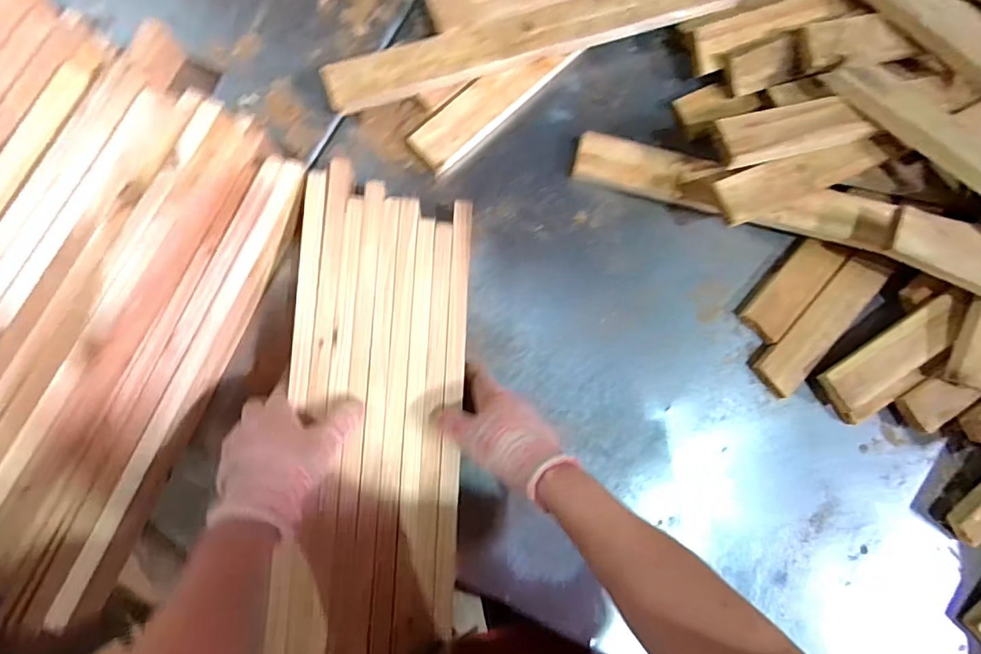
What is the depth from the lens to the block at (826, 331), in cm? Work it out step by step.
Edges: (879, 261), (765, 386)
True size across the view ≈ 20.3 cm
Apparent size = √((879 - 765)² + (386 - 261)²) = 169 px
Focal length ≈ 520 px
Depth = focal length · true size / apparent size = 520 · 20.3 / 169 = 62.5 cm
